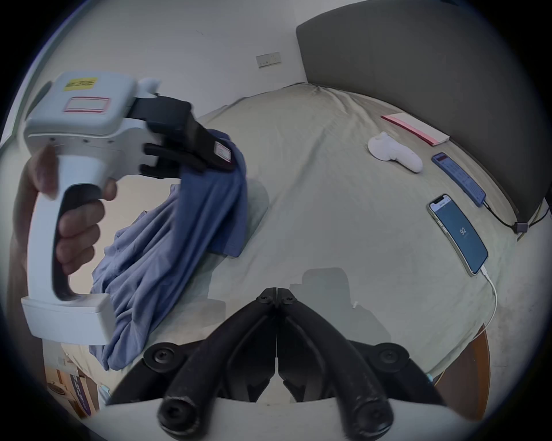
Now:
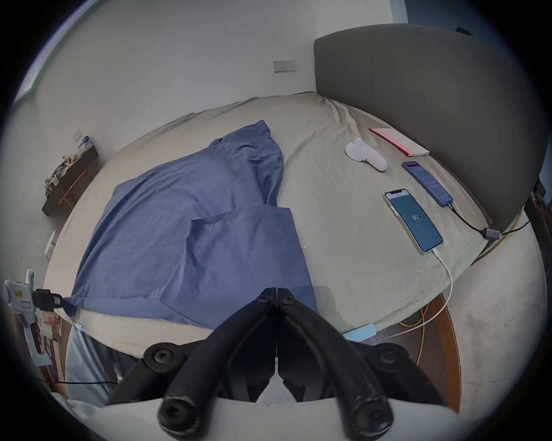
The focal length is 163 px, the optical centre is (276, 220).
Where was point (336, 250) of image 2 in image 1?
[392, 301]
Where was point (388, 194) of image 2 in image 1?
[432, 204]
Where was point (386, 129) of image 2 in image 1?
[398, 114]
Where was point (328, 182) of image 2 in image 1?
[363, 199]
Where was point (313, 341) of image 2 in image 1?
on the gripper
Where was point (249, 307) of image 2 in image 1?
on the gripper
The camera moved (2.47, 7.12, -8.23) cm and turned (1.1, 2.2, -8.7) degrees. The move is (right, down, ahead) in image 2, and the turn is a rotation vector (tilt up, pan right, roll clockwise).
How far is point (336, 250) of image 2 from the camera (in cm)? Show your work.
Match in image 1: (392, 301)
Lens distortion: too large to triangulate
Depth ≈ 22.7 cm
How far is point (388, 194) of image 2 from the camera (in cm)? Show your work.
Match in image 1: (432, 204)
Lens distortion: too large to triangulate
Depth ≈ 28.2 cm
